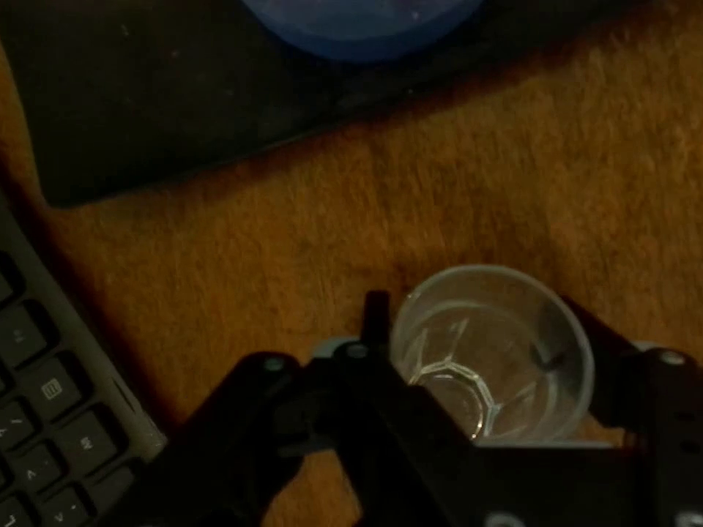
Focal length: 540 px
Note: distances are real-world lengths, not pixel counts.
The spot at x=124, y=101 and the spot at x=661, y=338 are 0.213 metres apart.
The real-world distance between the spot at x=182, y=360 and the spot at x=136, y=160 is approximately 0.079 metres.
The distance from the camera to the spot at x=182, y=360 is 0.217 metres.
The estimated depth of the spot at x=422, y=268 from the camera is 0.205 metres.
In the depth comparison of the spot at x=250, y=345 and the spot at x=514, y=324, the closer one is the spot at x=514, y=324.
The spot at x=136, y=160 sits 0.195 metres from the camera.
